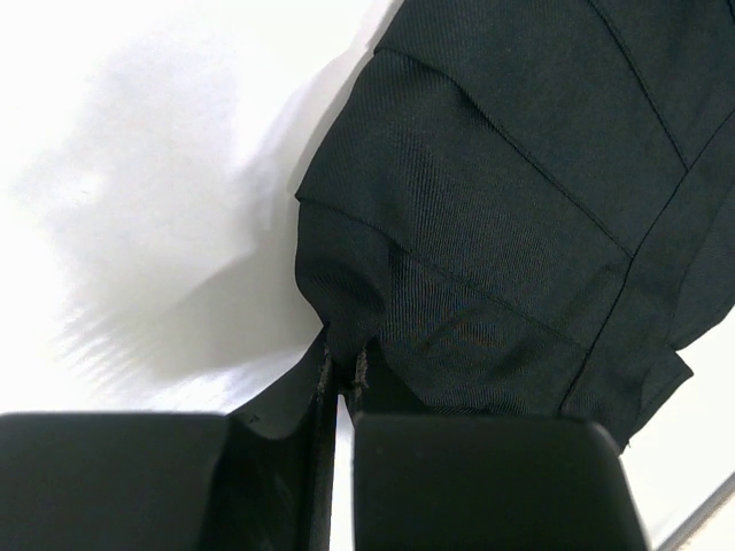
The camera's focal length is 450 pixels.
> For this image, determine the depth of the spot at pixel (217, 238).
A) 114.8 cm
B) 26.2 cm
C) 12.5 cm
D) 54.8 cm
C) 12.5 cm
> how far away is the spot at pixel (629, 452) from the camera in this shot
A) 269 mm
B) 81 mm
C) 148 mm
A) 269 mm
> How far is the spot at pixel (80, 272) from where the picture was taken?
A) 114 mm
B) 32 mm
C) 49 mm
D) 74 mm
A) 114 mm
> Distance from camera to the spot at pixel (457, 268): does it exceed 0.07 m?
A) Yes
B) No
A) Yes
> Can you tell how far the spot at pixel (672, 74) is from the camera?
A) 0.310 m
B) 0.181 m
B) 0.181 m
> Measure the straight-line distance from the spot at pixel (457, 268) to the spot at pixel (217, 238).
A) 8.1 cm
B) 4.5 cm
A) 8.1 cm
